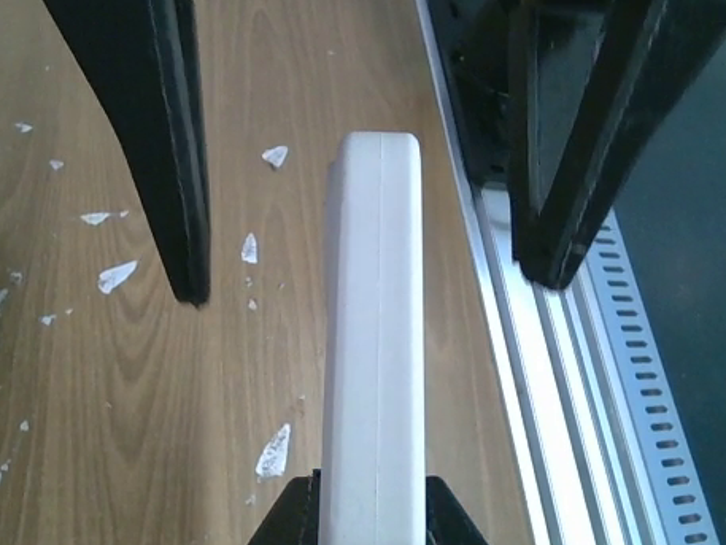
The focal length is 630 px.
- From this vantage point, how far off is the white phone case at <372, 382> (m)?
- 0.071m.
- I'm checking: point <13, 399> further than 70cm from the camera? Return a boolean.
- False
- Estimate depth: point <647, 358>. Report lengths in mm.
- 408mm.
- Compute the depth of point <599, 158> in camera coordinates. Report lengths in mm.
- 108mm.
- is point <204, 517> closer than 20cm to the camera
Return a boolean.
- False
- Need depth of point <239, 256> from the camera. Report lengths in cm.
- 33.7cm.
